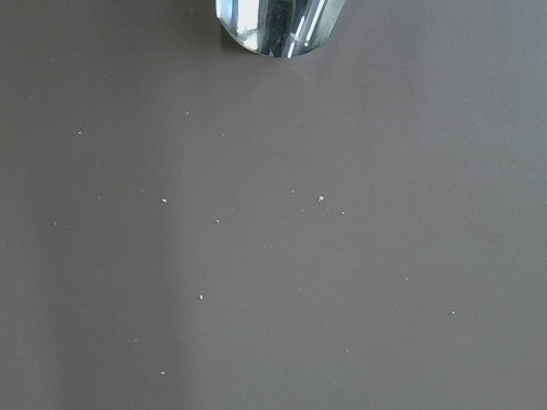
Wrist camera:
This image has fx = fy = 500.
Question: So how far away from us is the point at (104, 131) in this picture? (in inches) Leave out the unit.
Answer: 12.7

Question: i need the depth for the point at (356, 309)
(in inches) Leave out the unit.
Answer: 13.6

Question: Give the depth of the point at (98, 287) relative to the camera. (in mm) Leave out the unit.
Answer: 337

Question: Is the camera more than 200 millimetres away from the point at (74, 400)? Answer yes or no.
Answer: Yes.

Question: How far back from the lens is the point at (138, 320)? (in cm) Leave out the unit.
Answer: 34.1

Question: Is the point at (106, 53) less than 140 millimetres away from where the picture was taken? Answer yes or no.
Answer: No.

